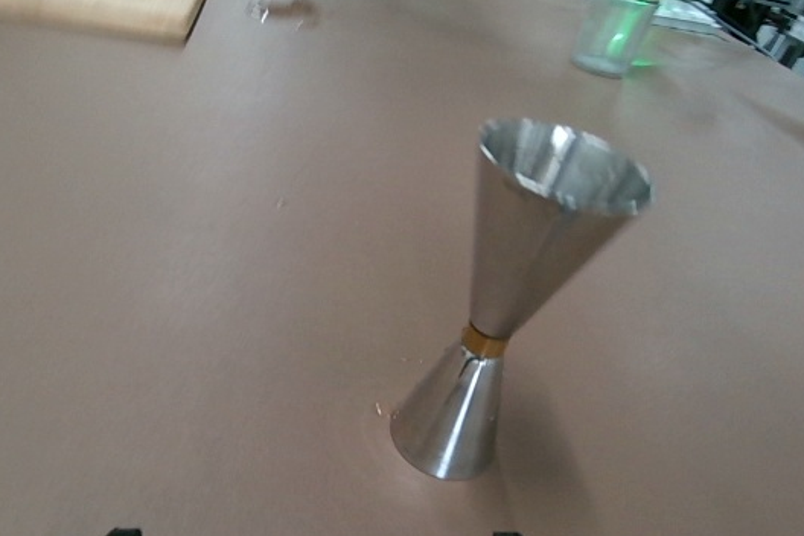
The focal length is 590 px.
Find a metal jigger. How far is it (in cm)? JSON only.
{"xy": [532, 232], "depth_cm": 16.1}
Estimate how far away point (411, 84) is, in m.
0.528
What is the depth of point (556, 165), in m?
0.175
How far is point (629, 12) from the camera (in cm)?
64.2
